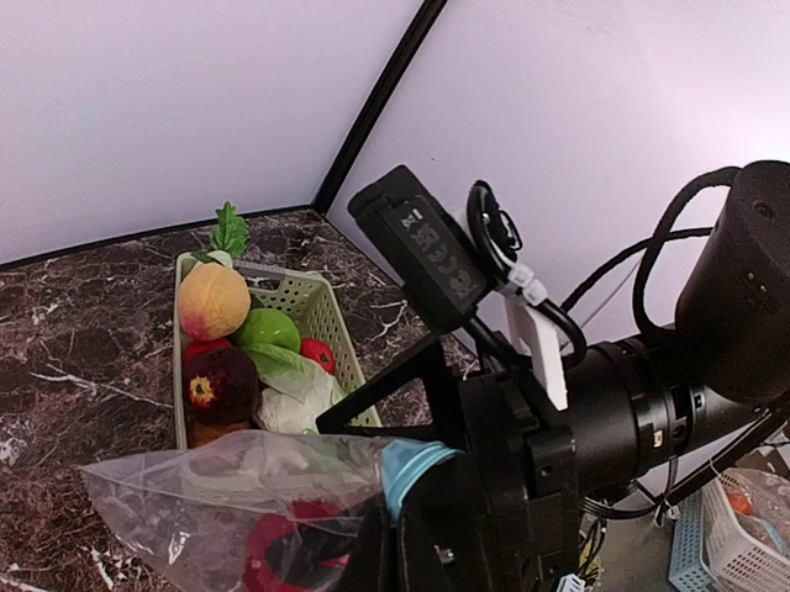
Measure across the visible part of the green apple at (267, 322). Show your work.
Physical size ≈ 3.7 cm
Opposite edges: (266, 342), (269, 308)
Size in the image = √((269 − 266)² + (342 − 308)²) = 34 px
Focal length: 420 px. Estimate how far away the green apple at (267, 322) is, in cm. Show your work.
Depth = focal length × physical size / size in the image = 420 × 3.7 / 34 = 45.7 cm
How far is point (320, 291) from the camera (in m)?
0.58
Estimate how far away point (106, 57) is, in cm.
36.9
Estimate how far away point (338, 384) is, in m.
0.50
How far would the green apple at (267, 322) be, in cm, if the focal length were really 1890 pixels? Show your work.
Depth = focal length × physical size / size in the image = 1890 × 3.7 / 34 = 205.7 cm
